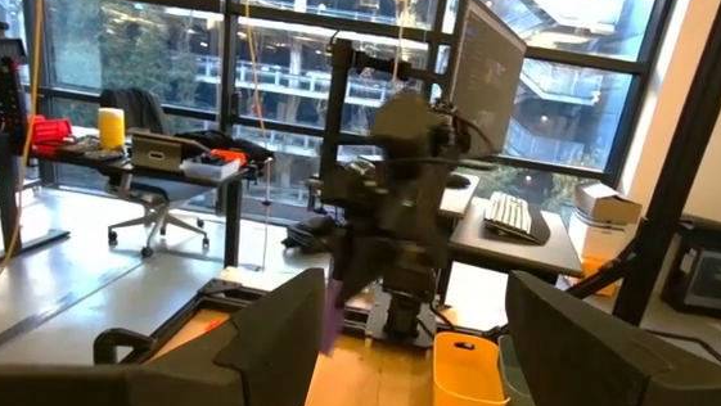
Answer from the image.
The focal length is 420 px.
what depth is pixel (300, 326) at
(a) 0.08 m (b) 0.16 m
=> (a) 0.08 m
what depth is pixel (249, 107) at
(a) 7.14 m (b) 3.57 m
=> (b) 3.57 m
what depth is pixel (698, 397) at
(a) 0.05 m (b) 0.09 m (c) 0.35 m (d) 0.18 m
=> (a) 0.05 m
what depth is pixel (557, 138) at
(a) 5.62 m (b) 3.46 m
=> (b) 3.46 m
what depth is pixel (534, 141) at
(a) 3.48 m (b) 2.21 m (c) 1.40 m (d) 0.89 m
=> (a) 3.48 m
